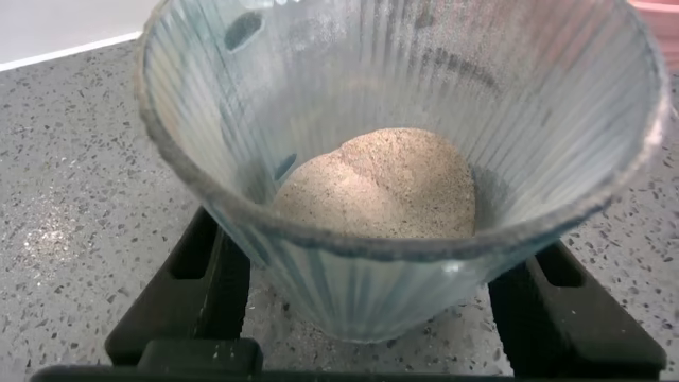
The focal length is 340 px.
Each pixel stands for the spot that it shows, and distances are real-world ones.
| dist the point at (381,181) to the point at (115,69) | 18.9 cm |
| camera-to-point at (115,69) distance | 21.6 cm |
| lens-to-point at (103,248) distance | 15.5 cm |
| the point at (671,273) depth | 13.9 cm |
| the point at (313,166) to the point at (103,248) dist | 10.3 cm |
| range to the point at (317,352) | 13.0 cm |
